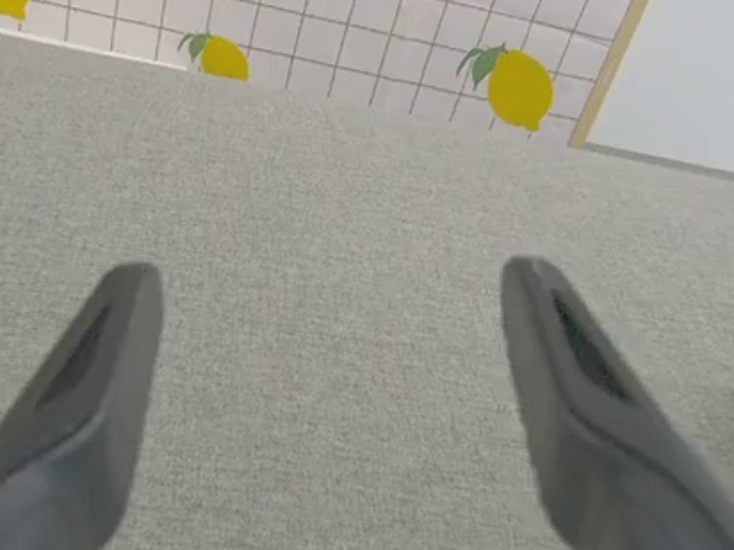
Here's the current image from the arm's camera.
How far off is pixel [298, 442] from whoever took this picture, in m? 0.249
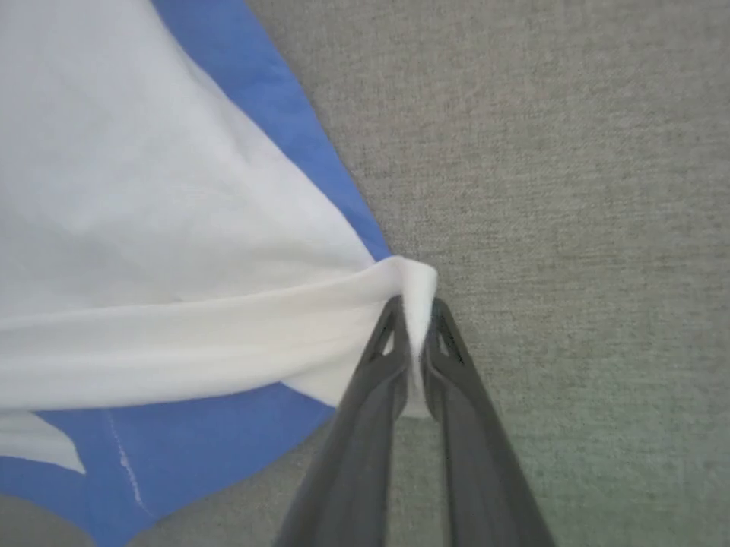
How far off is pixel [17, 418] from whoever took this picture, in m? 0.152
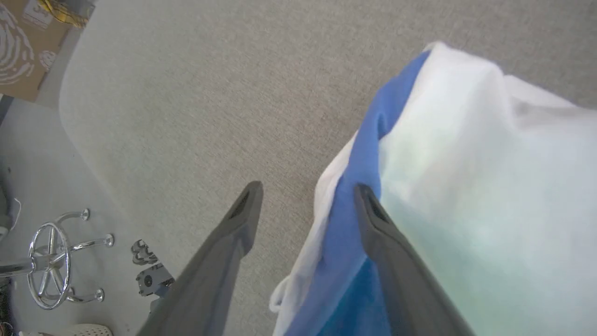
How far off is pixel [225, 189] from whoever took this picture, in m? 0.178
